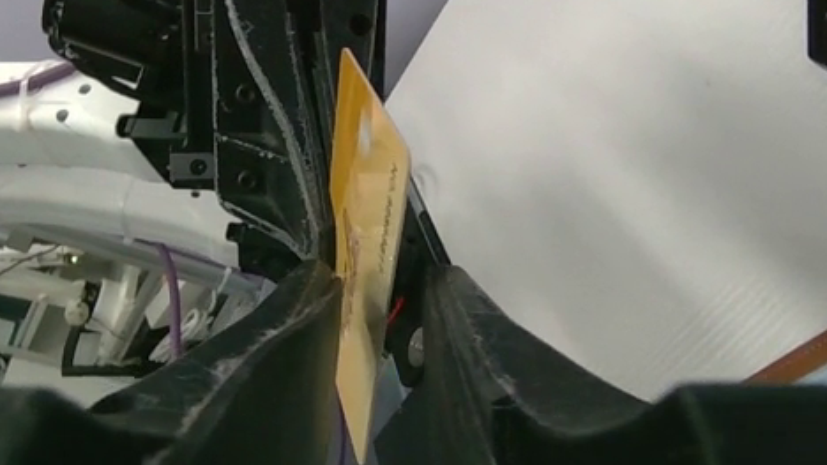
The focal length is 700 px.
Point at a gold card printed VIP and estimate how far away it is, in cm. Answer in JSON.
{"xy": [370, 172], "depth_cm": 14.4}
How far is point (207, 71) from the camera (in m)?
0.24
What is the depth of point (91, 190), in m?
0.47
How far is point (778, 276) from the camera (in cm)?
30.1
